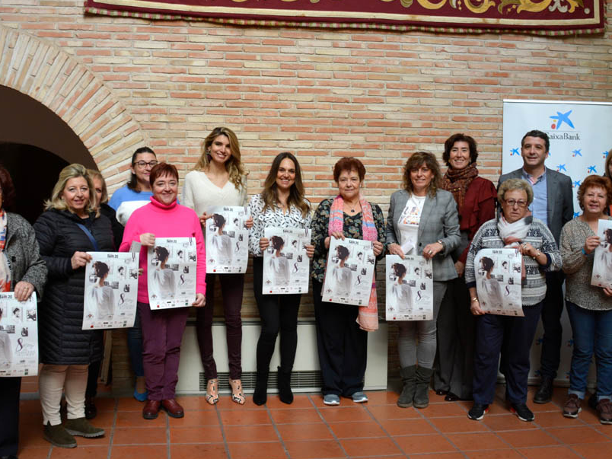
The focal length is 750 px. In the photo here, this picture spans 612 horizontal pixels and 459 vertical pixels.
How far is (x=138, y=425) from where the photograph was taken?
16.6ft

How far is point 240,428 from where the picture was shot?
4952mm

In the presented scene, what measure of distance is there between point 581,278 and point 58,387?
3441 millimetres

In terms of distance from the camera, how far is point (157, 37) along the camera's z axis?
19.0 ft

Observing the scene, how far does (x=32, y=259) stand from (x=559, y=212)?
11.7ft

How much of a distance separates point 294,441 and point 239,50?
2.99 metres

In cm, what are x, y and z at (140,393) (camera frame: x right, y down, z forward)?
(-120, 119, 557)

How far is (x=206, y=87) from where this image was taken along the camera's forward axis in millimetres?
5843

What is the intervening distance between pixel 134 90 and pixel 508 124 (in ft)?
9.86

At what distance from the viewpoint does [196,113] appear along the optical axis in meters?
5.84

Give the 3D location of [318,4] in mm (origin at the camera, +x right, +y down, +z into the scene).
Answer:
(100, -1788, 5887)

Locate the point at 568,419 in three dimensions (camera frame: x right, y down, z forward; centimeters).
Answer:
(181, 131, 515)

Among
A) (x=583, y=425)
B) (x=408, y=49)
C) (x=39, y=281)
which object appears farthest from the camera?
(x=408, y=49)

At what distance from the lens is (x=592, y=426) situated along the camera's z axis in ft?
16.4

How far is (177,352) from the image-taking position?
5148mm

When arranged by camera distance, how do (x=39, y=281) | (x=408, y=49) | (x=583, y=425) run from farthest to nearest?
(x=408, y=49) → (x=583, y=425) → (x=39, y=281)

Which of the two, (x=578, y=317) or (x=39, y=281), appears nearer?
(x=39, y=281)

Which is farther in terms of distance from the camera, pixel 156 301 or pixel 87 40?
pixel 87 40

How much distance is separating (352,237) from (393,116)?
1.35 meters

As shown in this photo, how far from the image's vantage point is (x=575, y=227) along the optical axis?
5.01 metres

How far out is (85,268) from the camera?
178 inches

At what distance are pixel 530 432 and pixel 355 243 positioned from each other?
1.68 meters

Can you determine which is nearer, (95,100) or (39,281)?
(39,281)
